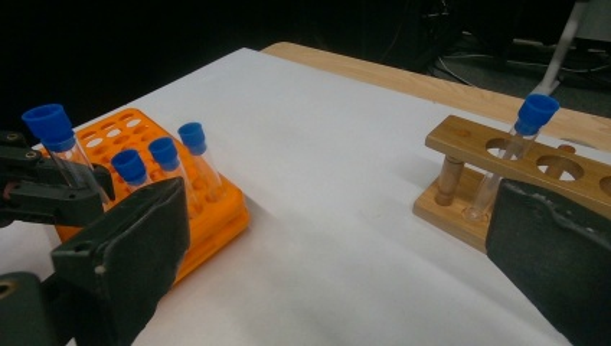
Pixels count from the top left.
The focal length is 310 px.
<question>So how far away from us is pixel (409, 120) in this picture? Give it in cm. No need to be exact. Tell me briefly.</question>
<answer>Measured from the camera, pixel (409, 120) is 38 cm away.</answer>
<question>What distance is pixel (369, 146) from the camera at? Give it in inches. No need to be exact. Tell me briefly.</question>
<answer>Measured from the camera, pixel (369, 146) is 14 in away.</answer>
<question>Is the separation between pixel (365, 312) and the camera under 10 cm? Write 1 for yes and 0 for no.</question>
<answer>0</answer>
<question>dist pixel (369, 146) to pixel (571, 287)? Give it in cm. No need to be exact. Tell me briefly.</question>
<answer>In the real scene, pixel (369, 146) and pixel (571, 287) are separated by 29 cm, point to point.</answer>
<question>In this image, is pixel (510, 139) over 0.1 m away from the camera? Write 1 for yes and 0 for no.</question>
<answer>1</answer>
